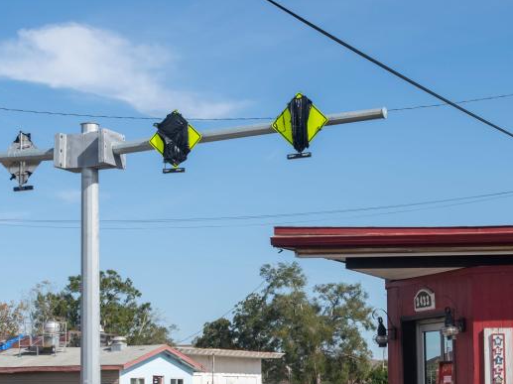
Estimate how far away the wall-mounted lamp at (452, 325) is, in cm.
1085.2
